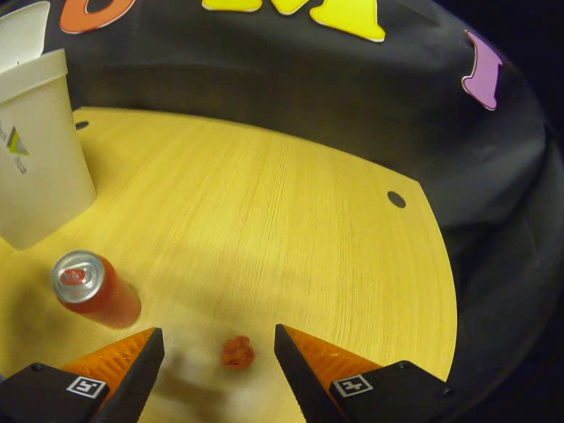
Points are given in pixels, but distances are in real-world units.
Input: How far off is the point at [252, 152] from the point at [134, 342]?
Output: 17.6 in.
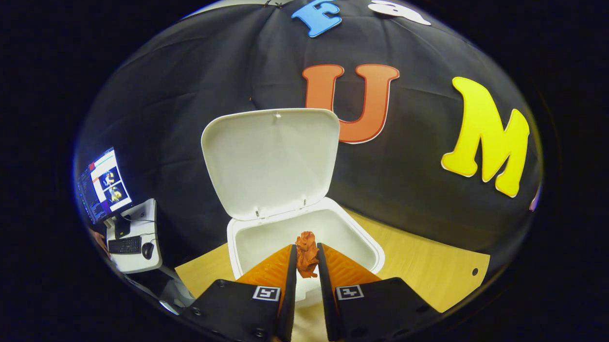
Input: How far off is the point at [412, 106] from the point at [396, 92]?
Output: 2.4 in.
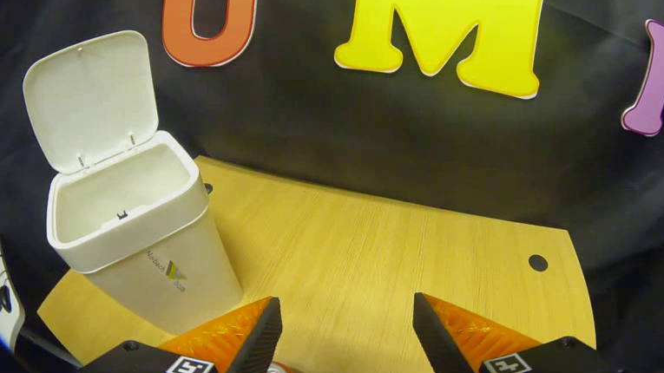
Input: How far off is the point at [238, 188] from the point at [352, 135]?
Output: 13.3 in.
